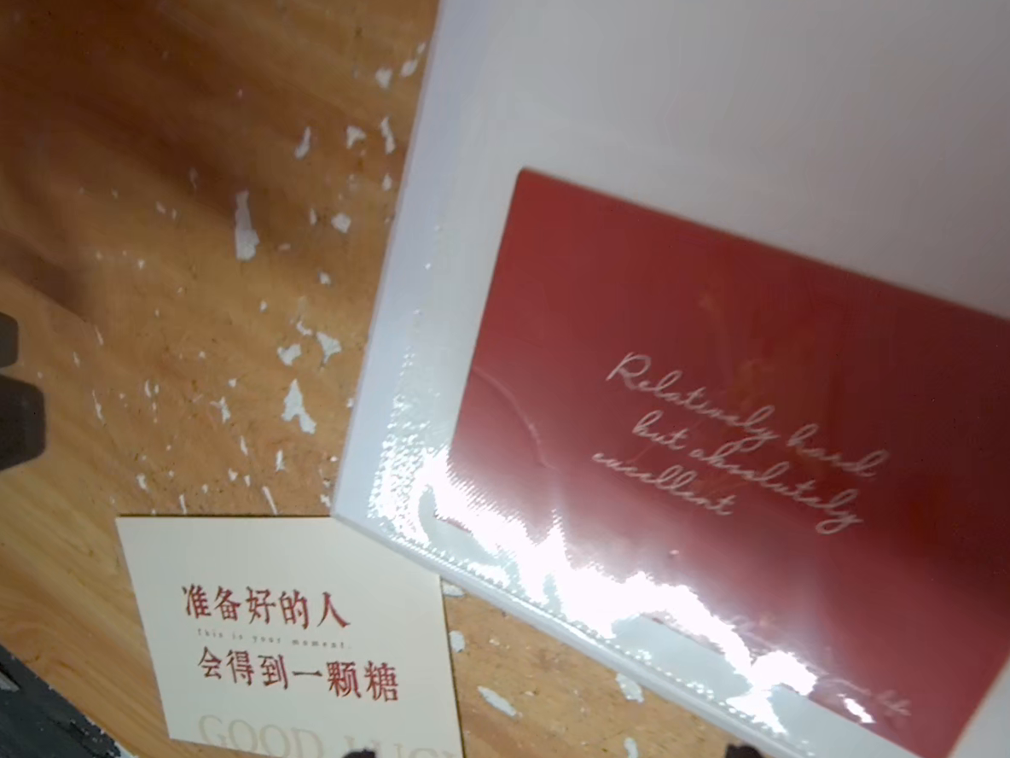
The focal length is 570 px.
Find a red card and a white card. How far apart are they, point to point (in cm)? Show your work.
Red card: at (851, 455), depth: about 13.7 cm
White card: at (293, 622), depth: about 21.7 cm
Gap across the image: about 17.9 cm
Depth gap = 21.7 - 13.7 = 8.0 cm
Total distance = sqrt(gap across the image^2 + depth gap^2) = sqrt(17.9^2 + 8.0^2) = 19.6 cm
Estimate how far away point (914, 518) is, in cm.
13.4
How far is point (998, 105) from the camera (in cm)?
11.7
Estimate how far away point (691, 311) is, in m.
0.14
